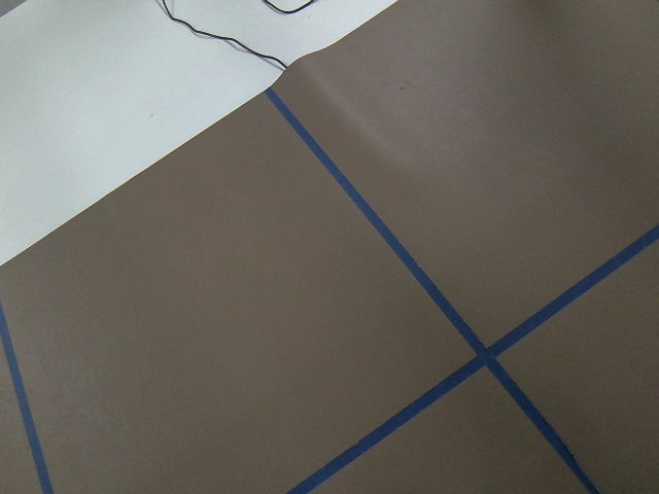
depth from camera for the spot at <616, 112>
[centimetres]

47.2 cm.

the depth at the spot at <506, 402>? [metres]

0.392 m.

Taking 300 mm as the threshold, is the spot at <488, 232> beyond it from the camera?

Yes.

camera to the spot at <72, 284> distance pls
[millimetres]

535 mm.

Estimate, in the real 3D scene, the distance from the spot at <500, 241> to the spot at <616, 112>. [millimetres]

180 mm.

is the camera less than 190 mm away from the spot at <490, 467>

No.

